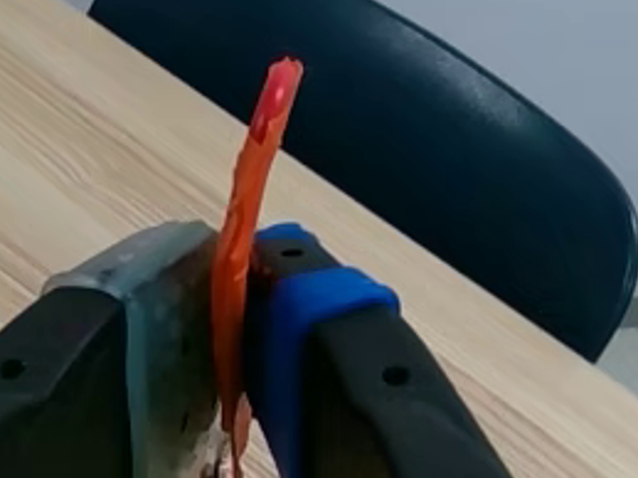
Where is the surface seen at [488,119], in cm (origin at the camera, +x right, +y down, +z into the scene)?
(11.2, -7.9, 63.4)

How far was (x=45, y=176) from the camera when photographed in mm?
555

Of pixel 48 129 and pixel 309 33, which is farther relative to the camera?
pixel 309 33

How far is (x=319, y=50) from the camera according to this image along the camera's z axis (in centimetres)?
66.9

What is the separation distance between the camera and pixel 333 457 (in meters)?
0.095

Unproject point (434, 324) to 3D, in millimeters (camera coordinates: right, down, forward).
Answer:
(67, 49, 560)

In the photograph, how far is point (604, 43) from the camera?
4.112 feet

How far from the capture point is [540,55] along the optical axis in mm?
1240

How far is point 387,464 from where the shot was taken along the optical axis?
0.077 m

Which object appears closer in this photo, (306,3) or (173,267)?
(173,267)

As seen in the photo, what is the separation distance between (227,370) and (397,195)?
537 millimetres

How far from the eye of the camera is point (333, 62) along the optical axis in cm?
66.7

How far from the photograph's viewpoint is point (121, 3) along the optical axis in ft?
2.284

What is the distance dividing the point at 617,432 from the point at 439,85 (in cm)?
25.3

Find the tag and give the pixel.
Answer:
[254,183]

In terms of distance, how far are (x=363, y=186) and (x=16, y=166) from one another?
0.760ft

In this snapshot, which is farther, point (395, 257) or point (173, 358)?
point (395, 257)

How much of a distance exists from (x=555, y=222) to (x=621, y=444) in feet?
0.479
